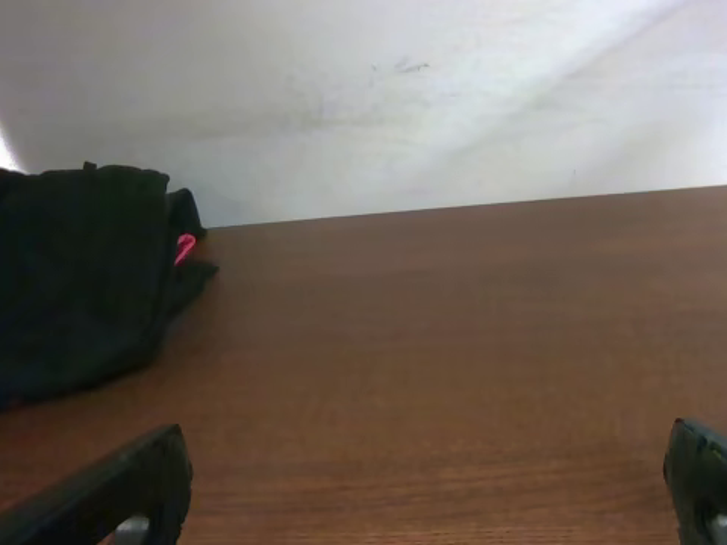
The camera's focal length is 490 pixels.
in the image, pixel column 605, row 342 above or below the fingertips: Above.
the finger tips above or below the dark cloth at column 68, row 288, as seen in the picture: Below.
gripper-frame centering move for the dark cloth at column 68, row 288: 11.0 inches to the left / 4.1 inches down.
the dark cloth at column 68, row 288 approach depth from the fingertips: 10.3 inches.
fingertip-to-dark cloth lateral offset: 11.0 inches to the left.
